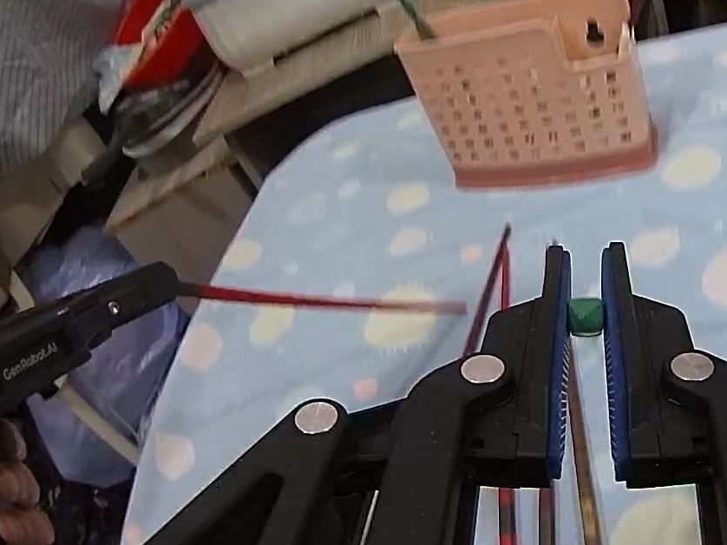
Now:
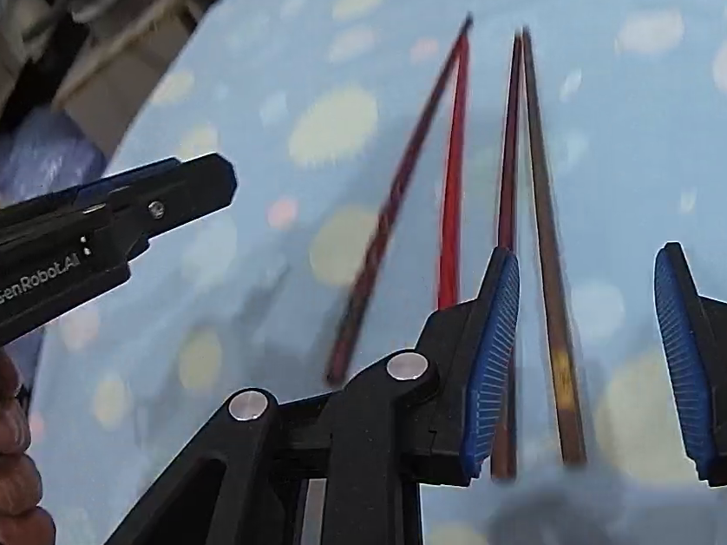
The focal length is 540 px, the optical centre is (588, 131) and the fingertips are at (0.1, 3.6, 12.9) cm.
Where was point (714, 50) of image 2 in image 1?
[704, 263]
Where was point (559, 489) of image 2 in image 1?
out of view
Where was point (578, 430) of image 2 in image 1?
out of view
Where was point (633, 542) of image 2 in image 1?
out of view
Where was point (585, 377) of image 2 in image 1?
[603, 514]
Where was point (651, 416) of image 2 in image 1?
[648, 542]
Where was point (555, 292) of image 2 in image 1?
[582, 452]
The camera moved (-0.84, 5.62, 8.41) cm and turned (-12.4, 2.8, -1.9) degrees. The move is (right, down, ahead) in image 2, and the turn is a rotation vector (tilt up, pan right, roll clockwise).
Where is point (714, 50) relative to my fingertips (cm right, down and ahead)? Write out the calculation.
Same point in image 1: (704, 263)
Lens distortion: too large to triangulate
Depth by eye ≈ 27.9 cm
Right of the camera ≈ 6.7 cm
Down from the camera ≈ -4.3 cm
From the fingertips = (right, down, depth) - fingertips = (6.7, -4.3, 27.9) - (0.1, 3.6, 12.9) = (6.6, -7.9, 15.0) cm
Is that point where the fingertips would close? no
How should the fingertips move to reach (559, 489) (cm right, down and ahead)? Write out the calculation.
Same point in image 1: out of view, so can't triangulate
Depth by eye ≈ 14.9 cm
Right of the camera ≈ -1.0 cm
Down from the camera ≈ 11.8 cm
From the fingertips = (right, down, depth) - fingertips = (-1.0, 11.8, 14.9) - (0.1, 3.6, 12.9) = (-1.1, 8.2, 2.0) cm
Is that point where the fingertips would close? no
